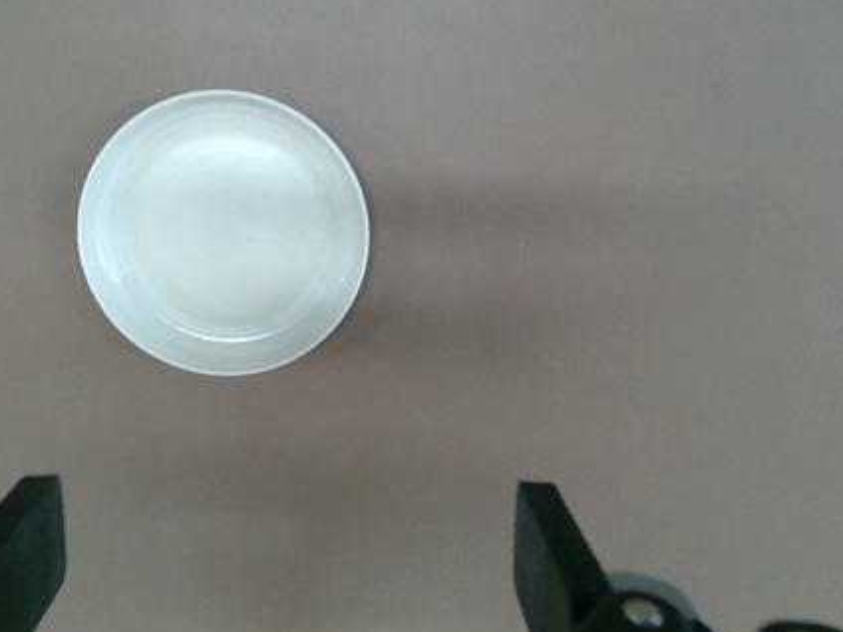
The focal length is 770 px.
The beige plate has a width of 7.9 inches.
Looking through the camera, the beige plate is about 21.3 inches away.
